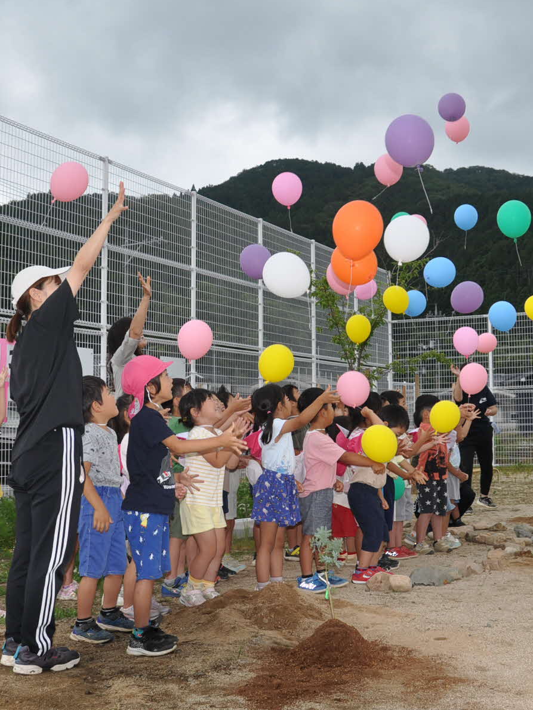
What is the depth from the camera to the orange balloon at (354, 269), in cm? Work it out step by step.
Edge pixels: (331, 265), (377, 265)
Actual span parallel to the image plane ≈ 37.9 cm
Span in the image = 377 − 331 = 46 px
Focal length ≈ 850 px
Distance from the camera = focal length × actual span ÷ span in the image = 850 × 37.9 ÷ 46 = 700.3 cm
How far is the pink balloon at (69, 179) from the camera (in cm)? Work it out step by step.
Edge pixels: (69, 161), (69, 201)
Actual span parallel to the image plane ≈ 30.7 cm
Span in the image = 201 − 161 = 40 px
Distance from the camera = focal length × actual span ÷ span in the image = 850 × 30.7 ÷ 40 = 652.4 cm
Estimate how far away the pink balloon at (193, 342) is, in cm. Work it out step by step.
Edge pixels: (195, 319), (195, 360)
Actual span parallel to the image plane ≈ 31.7 cm
Span in the image = 360 − 319 = 41 px
Distance from the camera = focal length × actual span ÷ span in the image = 850 × 31.7 ÷ 41 = 657.2 cm
